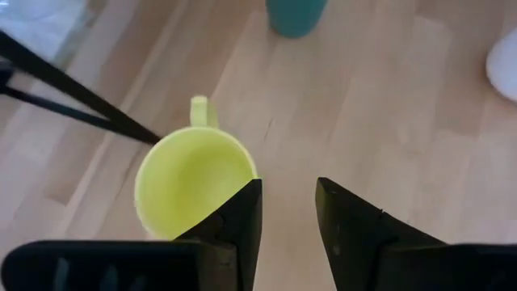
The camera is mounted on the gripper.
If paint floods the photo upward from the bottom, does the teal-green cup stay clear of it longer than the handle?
yes
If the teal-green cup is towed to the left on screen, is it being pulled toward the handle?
yes
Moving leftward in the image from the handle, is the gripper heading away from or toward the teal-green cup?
away from
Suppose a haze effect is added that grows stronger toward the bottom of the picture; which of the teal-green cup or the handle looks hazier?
the handle
